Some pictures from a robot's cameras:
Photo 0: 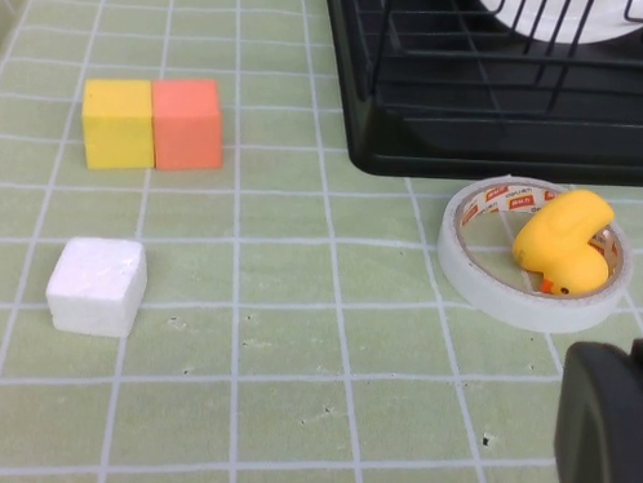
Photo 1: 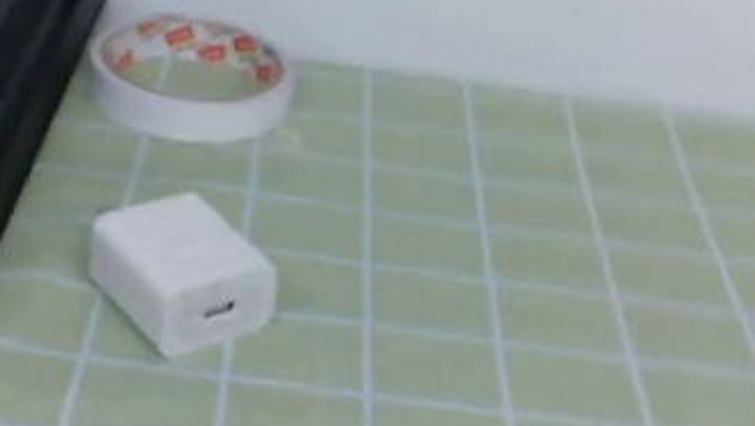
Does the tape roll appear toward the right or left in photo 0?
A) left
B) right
B
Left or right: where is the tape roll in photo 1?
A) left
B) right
A
